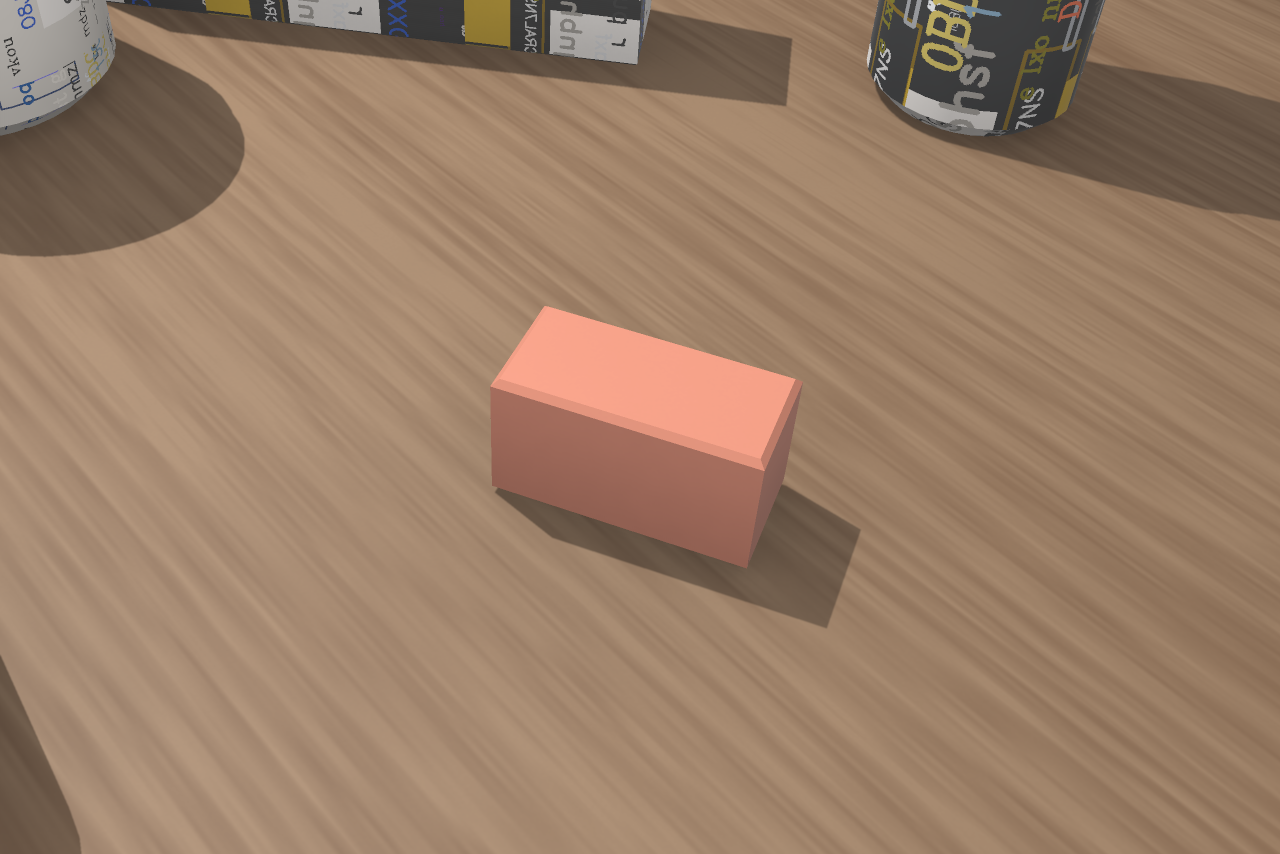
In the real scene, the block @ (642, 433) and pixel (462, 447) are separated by 0.053m, point to point.
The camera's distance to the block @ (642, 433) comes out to 0.264m.
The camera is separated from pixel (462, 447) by 0.300m.
